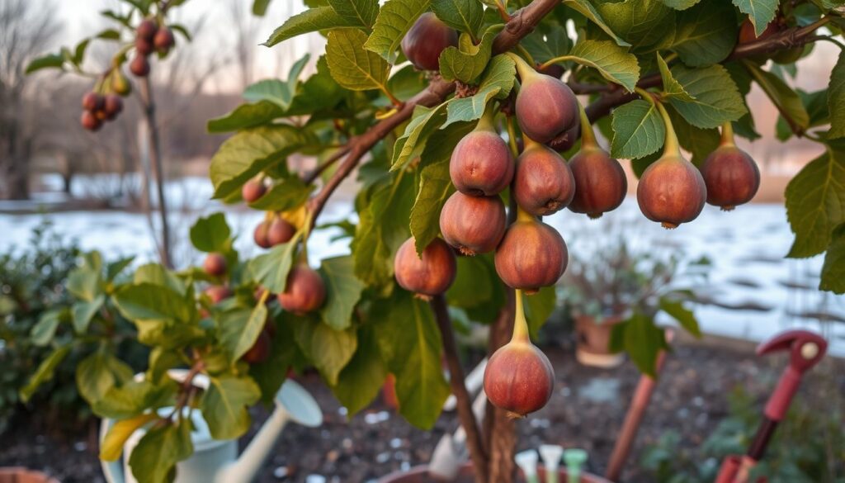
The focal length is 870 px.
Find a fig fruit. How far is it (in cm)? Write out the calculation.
Position in the image: (544, 105)
Opposite edges: (518, 58), (559, 135)
Span in pixels = √((559 - 518)² + (135 - 58)²) = 87 px
Physical span ≈ 5.6 cm
Distance = focal length · physical span / span in pixels = 870 · 5.6 / 87 = 56.0 cm
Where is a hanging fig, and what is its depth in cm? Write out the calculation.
Position in the image: (520, 371)
Opposite edges: (518, 290), (518, 415)
Span in pixels = 415 - 290 = 125 px
Physical span ≈ 8.3 cm
Distance = focal length · physical span / span in pixels = 870 · 8.3 / 125 = 57.8 cm
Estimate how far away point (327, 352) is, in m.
0.926
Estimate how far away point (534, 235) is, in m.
0.565
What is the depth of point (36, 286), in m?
2.061
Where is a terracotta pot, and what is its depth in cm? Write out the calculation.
Position in the image: (596, 342)
Opposite edges: (589, 315), (603, 366)
Span in pixels = √((603 - 589)² + (366 - 315)²) = 53 px
Physical span ≈ 18.0 cm
Distance = focal length · physical span / span in pixels = 870 · 18.0 / 53 = 295.5 cm
